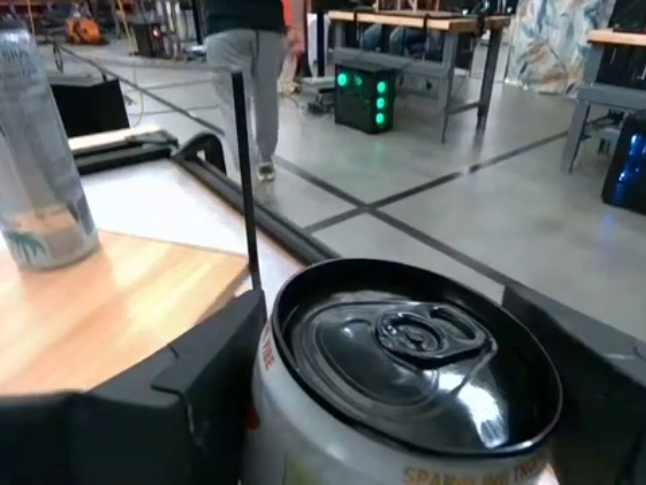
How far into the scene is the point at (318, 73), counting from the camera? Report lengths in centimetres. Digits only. 481
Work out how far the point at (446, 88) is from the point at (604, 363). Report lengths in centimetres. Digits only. 350
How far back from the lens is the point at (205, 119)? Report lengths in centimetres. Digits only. 354
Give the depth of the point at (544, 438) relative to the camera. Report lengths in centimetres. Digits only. 7
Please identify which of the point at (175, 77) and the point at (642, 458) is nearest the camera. point at (642, 458)
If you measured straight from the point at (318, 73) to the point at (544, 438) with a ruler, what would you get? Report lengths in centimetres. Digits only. 510
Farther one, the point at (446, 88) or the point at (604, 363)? point at (446, 88)
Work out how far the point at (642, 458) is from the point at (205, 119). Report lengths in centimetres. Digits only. 375
